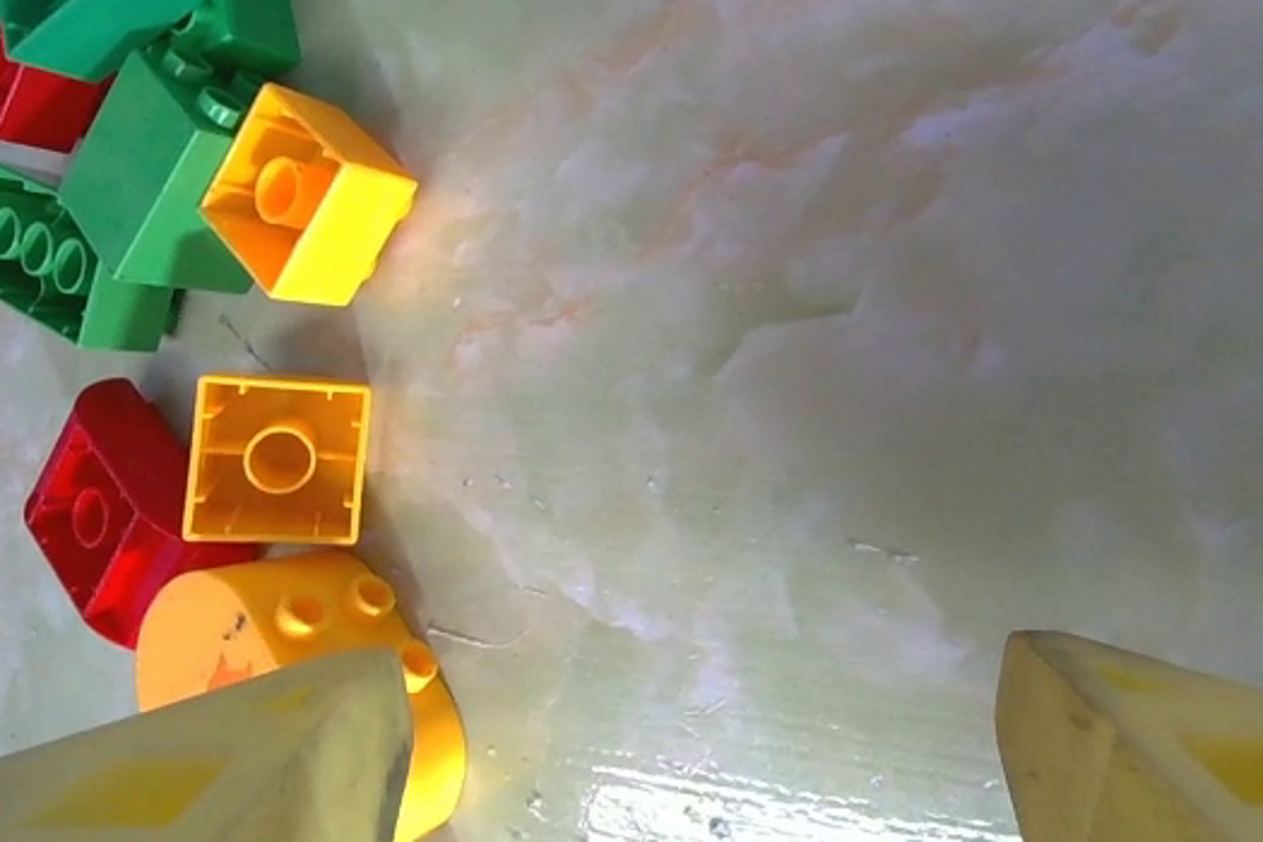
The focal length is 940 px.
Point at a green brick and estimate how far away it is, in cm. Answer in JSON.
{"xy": [22, 251], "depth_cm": 22.8}
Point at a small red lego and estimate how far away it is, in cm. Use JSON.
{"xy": [109, 496], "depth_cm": 20.5}
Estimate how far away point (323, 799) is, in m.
0.07
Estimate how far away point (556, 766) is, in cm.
17.0
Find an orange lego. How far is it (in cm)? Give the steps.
Location: (306, 198)
Edges: (226, 156), (382, 248)
Size in pixels = √((382 - 226)² + (248 - 156)²) = 181 px
Physical size ≈ 3.7 cm
Distance = focal length × physical size / size in pixels = 940 × 3.7 / 181 = 19.2 cm
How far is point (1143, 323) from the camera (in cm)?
13.0
